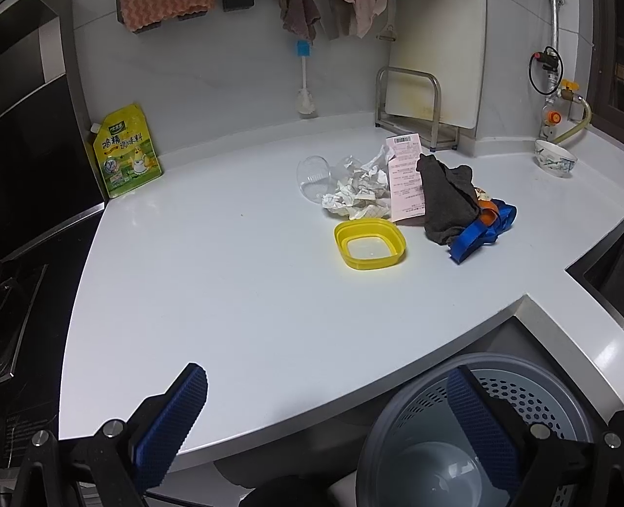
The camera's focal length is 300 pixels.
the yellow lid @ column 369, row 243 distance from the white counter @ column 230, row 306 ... 0.17 m
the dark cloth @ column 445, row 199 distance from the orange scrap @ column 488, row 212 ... 0.06 m
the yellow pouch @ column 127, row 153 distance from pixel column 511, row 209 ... 0.68 m
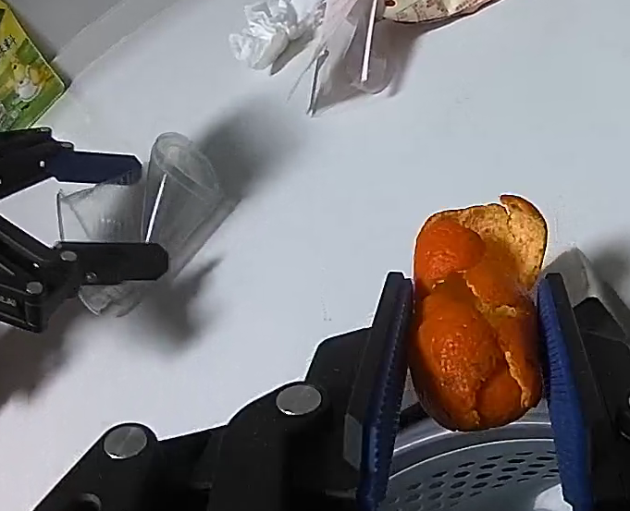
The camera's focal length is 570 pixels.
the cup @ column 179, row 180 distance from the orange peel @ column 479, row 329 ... 0.22 m
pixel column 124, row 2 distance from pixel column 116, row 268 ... 0.52 m
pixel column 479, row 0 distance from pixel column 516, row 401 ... 0.27 m
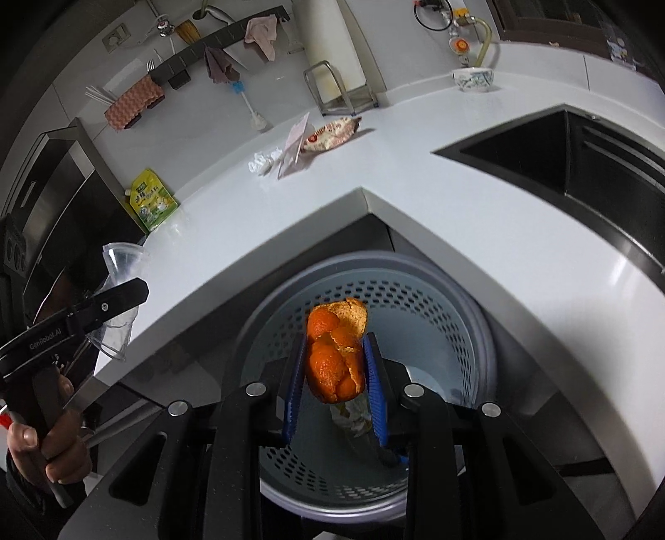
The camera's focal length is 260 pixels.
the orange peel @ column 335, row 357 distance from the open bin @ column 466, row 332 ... 0.15 m
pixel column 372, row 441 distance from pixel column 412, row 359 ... 0.15 m
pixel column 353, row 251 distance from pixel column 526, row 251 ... 0.21 m
